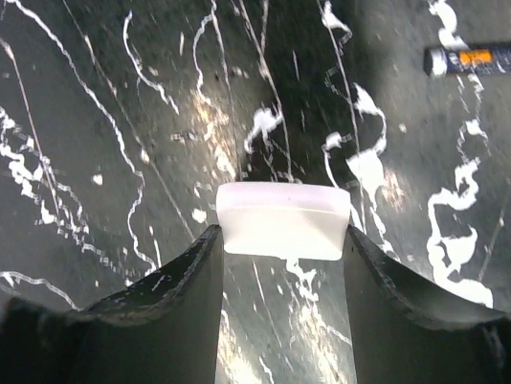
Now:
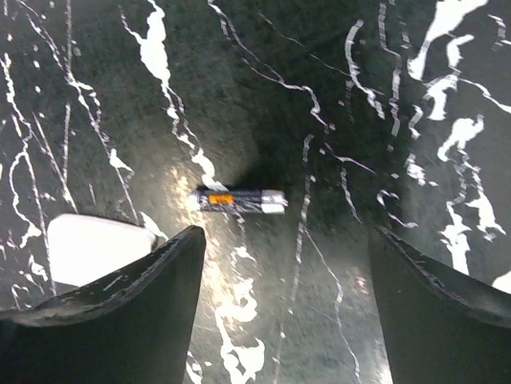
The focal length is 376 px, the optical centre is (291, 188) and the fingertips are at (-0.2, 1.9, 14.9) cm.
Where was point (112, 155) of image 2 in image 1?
[326, 11]
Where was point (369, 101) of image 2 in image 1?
out of view
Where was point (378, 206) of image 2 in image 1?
out of view
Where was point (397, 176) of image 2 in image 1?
out of view
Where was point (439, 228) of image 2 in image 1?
out of view
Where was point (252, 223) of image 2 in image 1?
[494, 91]
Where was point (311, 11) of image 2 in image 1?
out of view
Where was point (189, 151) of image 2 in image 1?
out of view
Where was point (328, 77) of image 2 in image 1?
out of view
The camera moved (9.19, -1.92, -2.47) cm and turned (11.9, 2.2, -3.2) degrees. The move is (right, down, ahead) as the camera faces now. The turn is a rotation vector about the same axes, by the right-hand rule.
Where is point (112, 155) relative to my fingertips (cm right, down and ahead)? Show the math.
Same point in image 1: (326, 11)
Lens distortion: small
Corrected for the turn = (326, 11) rotated by (-11.9, -2.2, 3.2) degrees = (317, 101)
Parallax in x = 317 - 112 = 205 px
Pixels from centre = 317 - 291 = 26 px
Depth = (focal length × move right - pixels from centre × move ahead) / parallax = (376 × 9.19 - 26 × (-2.47)) / 205 = (3455.44 - (-64.22)) / 205 = 3519.66 / 205 = 17.2 cm
Right of the camera = (x - centre x) × depth / focal length = (112 - 291) × 17.2 / 376 = -8.2 cm
Down from the camera = (y - centre y) × depth / focal length = (155 - 188) × 17.2 / 376 = -1.5 cm
From the fingertips = (right, down, depth) - fingertips = (-8.2, -1.5, 17.2) - (-0.2, 1.9, 14.9) = (-8.0, -3.4, 2.3) cm
Between the fingers? no
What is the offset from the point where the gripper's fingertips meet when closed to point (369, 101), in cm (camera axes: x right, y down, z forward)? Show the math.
Same point in image 1: out of view, so can't triangulate
Estimated depth ≈ 16.1 cm
Right of the camera = (x - centre x) × depth / focal length = (369 - 291) × 16.1 / 376 = 3.3 cm
Down from the camera = (y - centre y) × depth / focal length = (101 - 188) × 16.1 / 376 = -3.7 cm
From the fingertips = (right, down, depth) - fingertips = (3.3, -3.7, 16.1) - (-0.2, 1.9, 14.9) = (3.5, -5.6, 1.2) cm
Between the fingers? no
